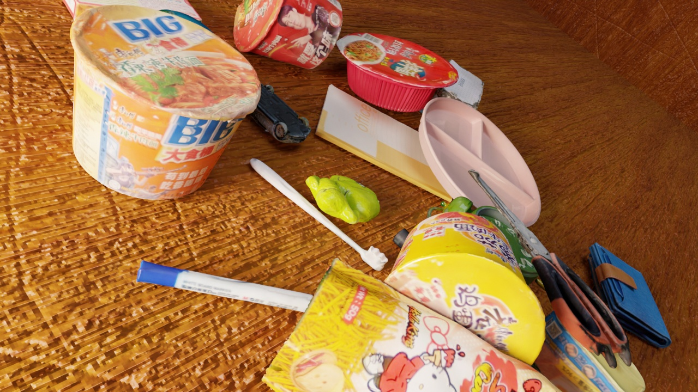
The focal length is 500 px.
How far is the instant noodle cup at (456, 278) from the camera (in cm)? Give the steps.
Edge pixels: (398, 254), (544, 339)
Physical span across the view ~ 15.1 cm
Apparent span = sqrt((544 - 398)**2 + (339 - 254)**2) = 169 px
Depth = focal length * physical span / apparent span = 500 * 15.1 / 169 = 44.7 cm
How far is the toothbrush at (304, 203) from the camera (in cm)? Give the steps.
Edge pixels: (252, 158), (384, 267)
Physical span across the view ~ 17.7 cm
Apparent span = sqrt((384 - 252)**2 + (267 - 158)**2) = 171 px
Depth = focal length * physical span / apparent span = 500 * 17.7 / 171 = 51.8 cm
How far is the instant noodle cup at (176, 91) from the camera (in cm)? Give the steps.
Edge pixels: (154, 9), (154, 200)
Physical span across the view ~ 16.7 cm
Apparent span = 200 - 9 = 191 px
Depth = focal length * physical span / apparent span = 500 * 16.7 / 191 = 43.7 cm
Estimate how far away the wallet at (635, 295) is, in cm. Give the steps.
Edge pixels: (591, 245), (666, 347)
Physical span across the view ~ 17.8 cm
Apparent span = sqrt((666 - 591)**2 + (347 - 245)**2) = 127 px
Depth = focal length * physical span / apparent span = 500 * 17.8 / 127 = 70.1 cm
